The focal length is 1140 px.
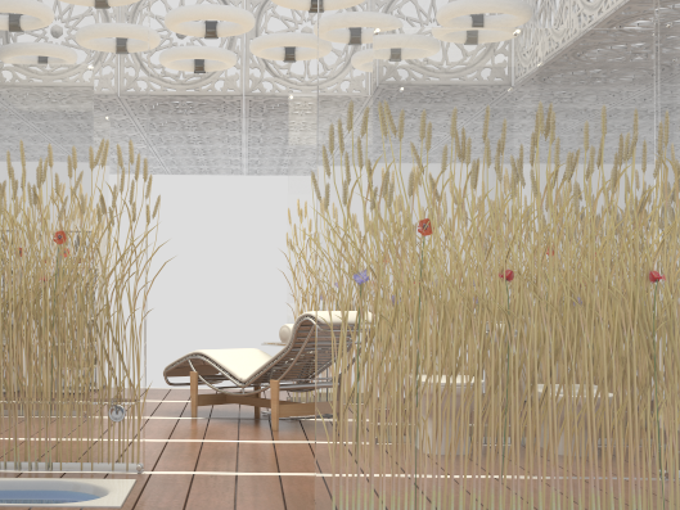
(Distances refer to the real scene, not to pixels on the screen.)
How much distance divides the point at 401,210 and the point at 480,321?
0.55m

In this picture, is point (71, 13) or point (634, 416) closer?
point (634, 416)

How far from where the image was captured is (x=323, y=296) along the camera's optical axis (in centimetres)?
463

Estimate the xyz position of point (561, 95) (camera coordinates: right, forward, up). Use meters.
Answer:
(0.89, 4.74, 0.65)

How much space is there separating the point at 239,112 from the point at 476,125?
7395 millimetres

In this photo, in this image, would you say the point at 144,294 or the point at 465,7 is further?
the point at 144,294

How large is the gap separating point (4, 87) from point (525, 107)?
8.91 feet

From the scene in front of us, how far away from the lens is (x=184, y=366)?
28.5ft

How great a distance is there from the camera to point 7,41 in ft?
19.0

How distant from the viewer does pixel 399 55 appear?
4686mm

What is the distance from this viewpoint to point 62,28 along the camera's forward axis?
229 inches

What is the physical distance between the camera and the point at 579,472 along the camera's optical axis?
4693 mm

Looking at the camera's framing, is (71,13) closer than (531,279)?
No

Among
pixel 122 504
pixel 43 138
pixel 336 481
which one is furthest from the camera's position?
pixel 43 138

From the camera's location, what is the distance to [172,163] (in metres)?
16.6

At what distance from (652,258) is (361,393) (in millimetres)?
1292

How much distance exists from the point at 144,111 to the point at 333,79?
1.53 meters

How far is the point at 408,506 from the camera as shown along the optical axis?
4.63 metres

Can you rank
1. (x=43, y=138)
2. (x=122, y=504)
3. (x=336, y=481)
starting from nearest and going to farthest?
1. (x=336, y=481)
2. (x=122, y=504)
3. (x=43, y=138)

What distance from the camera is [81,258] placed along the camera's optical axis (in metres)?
5.79

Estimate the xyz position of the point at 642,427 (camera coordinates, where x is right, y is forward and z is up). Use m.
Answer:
(1.20, 4.72, -0.69)

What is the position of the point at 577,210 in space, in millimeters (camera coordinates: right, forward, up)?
(955, 4725, 183)

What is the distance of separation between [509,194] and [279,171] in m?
13.2
